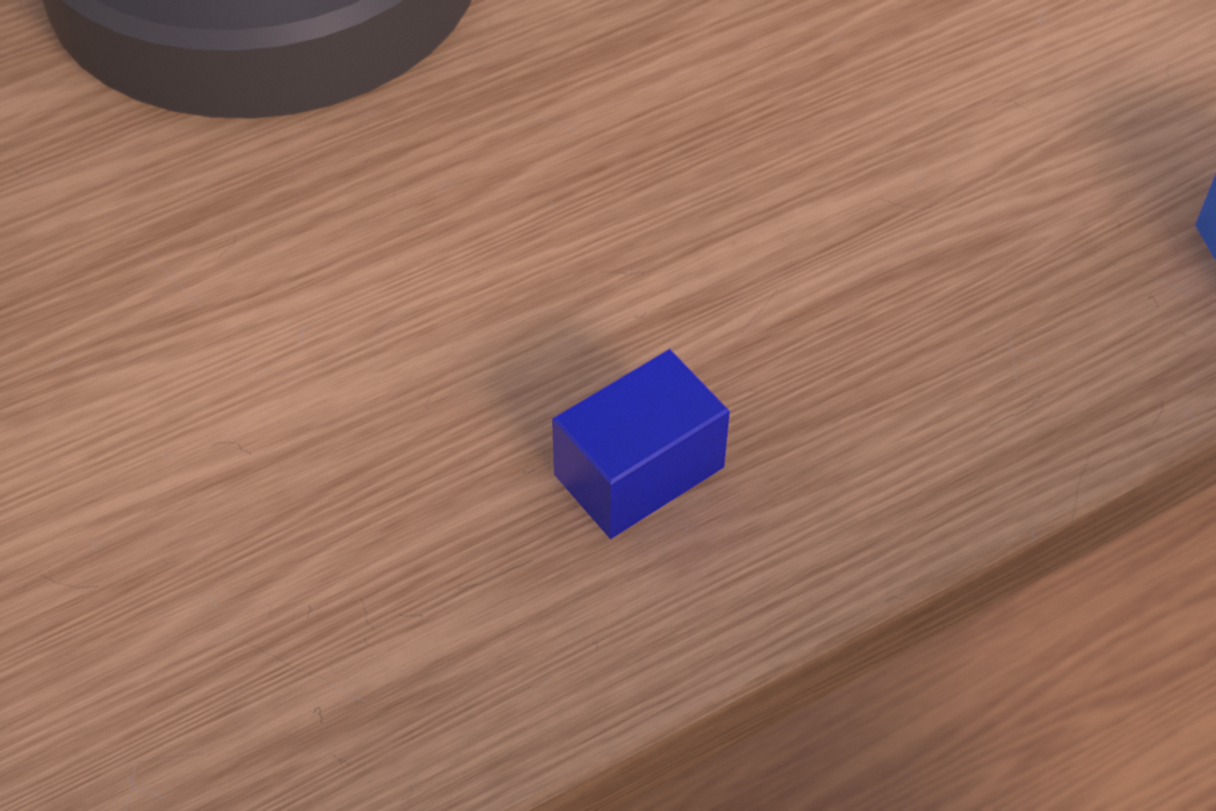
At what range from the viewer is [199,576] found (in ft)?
1.462

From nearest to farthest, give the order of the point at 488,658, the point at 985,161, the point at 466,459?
the point at 488,658
the point at 466,459
the point at 985,161

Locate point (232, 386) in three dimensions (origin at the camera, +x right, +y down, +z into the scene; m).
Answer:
(-0.100, -0.005, 0.480)

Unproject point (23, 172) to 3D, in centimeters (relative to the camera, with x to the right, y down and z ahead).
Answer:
(-17.0, -6.8, 52.5)

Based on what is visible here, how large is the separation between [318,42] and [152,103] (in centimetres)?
5.8

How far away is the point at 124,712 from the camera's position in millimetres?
424

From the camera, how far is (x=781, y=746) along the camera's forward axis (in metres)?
1.158

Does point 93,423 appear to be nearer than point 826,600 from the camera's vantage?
No

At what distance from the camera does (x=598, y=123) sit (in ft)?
1.762

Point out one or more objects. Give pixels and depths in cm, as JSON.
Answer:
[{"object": "block", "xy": [639, 443], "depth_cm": 43.7}]

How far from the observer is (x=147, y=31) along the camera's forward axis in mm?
512

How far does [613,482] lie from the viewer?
16.98 inches

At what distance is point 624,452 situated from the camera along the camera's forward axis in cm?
43.6

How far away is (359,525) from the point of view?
45.5cm

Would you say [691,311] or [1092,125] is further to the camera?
[1092,125]

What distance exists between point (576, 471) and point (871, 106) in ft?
0.546

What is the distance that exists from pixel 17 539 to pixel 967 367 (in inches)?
9.85

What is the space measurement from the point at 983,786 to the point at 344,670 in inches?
31.22
